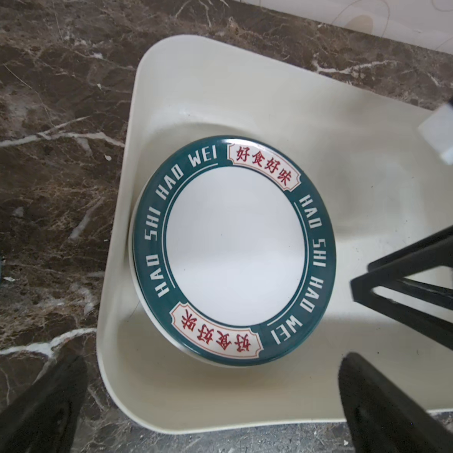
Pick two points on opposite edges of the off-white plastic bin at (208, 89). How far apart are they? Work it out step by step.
Real size ≈ 25.1 cm
Edge pixels: (293, 66), (320, 421)
Size in the image = √((320 - 293)² + (421 - 66)²) = 356 px
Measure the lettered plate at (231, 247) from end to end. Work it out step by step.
Real size ≈ 17.8 cm
Edge pixels: (232, 137), (232, 365)
Size in the image = 365 - 137 = 228 px
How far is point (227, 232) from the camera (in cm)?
22.8
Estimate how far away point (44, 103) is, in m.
0.238
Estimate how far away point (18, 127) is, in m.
0.226
